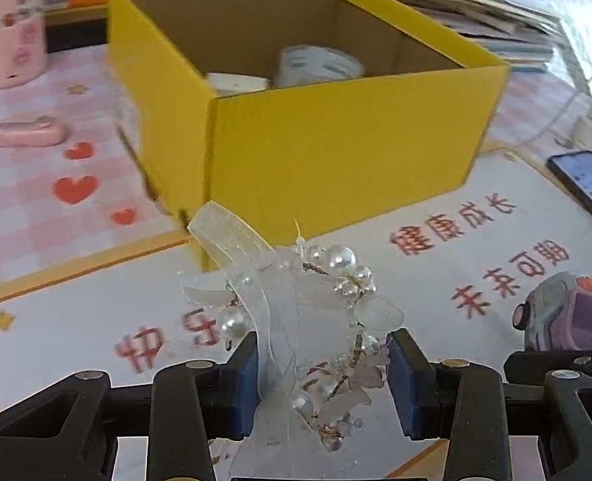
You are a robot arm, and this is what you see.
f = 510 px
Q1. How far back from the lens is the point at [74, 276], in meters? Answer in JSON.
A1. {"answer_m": 0.288}

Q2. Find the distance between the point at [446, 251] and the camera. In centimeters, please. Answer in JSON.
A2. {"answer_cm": 35.6}

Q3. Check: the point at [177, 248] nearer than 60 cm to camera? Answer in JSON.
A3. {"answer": true}

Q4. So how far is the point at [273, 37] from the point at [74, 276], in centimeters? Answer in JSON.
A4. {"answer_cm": 30.1}

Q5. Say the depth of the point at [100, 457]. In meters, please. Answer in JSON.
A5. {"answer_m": 0.079}

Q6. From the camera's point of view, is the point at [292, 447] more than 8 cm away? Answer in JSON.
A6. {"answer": true}

